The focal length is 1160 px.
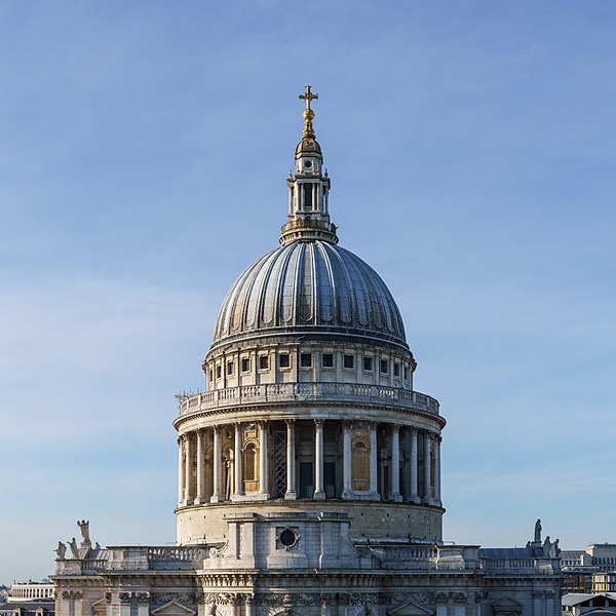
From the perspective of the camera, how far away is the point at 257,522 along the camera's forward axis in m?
73.9

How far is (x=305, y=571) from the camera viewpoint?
238 ft

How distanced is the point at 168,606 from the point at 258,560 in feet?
31.5

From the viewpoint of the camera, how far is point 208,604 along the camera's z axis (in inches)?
3044

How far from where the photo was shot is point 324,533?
73.8 meters

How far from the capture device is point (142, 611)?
7944 centimetres

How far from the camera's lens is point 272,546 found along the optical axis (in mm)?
73562

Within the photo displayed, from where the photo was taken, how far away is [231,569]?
242ft

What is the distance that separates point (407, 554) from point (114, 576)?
65.7ft

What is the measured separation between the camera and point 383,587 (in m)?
77.4

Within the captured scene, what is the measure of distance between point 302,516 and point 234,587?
6224mm

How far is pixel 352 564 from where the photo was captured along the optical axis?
74438 millimetres

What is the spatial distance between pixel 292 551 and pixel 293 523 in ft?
5.88

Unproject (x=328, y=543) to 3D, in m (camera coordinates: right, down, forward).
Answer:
(1.27, 14.93, 73.69)

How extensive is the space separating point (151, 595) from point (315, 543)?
1344 centimetres

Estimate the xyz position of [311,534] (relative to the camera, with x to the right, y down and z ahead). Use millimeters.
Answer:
(228, 14343, 73688)

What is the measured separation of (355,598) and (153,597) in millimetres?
14693

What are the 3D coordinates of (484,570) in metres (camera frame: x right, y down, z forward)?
(11.89, 17.72, 78.56)
